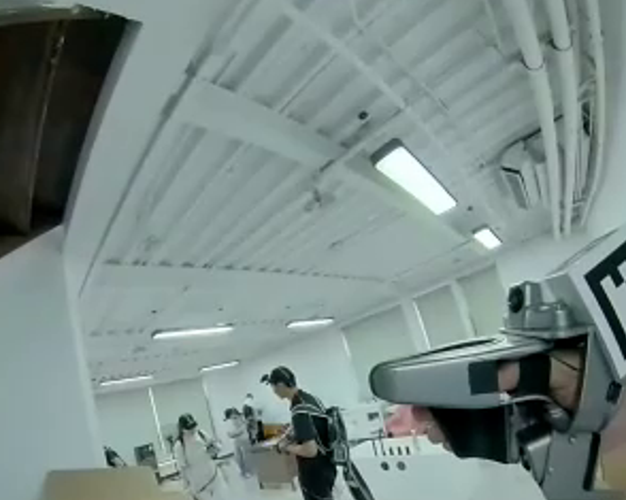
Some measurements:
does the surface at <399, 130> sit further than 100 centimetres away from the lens Yes.
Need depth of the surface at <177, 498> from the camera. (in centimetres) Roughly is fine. Approximately 89 centimetres.
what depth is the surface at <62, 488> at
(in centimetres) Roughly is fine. 86 centimetres, roughly.
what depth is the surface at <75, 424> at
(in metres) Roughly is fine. Roughly 1.12 metres.
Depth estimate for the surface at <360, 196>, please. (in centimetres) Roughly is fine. Maybe 283 centimetres.
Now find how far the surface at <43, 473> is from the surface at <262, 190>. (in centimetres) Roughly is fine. My estimate is 221 centimetres.
